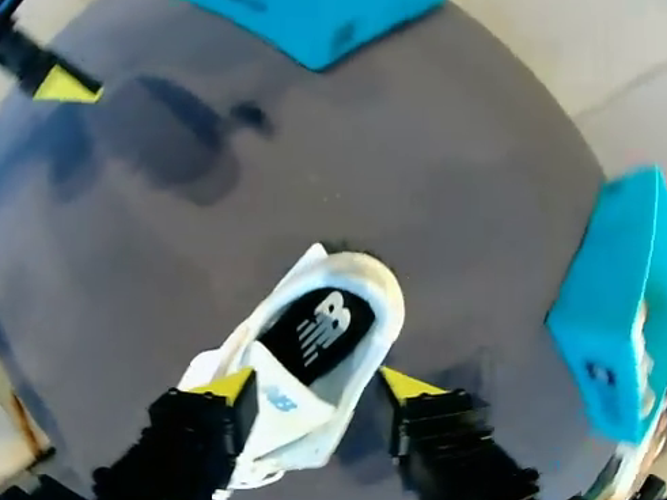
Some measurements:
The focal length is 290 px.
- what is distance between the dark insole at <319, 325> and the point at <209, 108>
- 25.0 centimetres
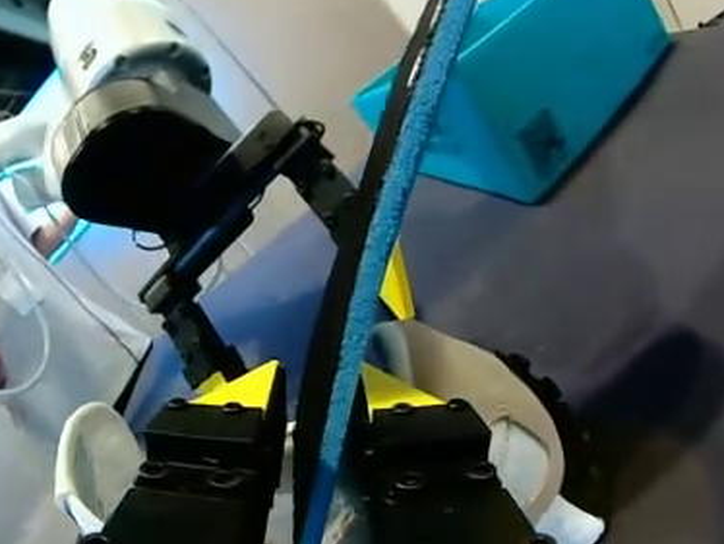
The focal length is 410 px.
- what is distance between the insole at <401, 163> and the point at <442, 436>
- 5.5 centimetres
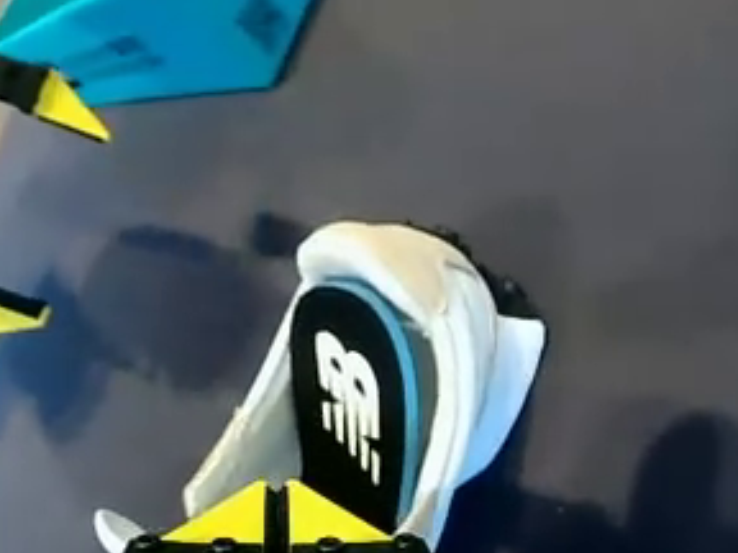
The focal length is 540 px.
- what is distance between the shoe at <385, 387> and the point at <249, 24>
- 29.9 centimetres
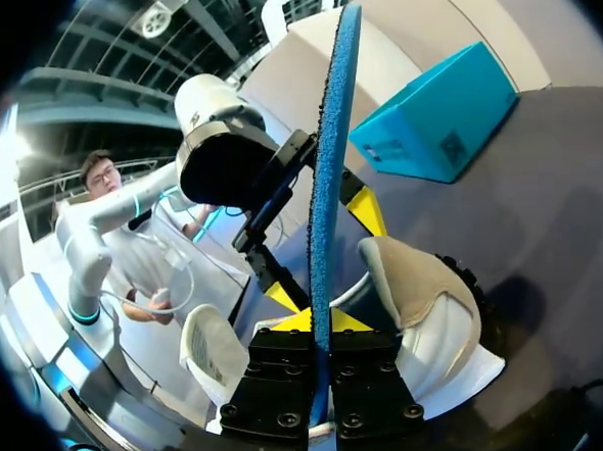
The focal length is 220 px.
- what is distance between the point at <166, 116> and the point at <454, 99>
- 599.9 centimetres
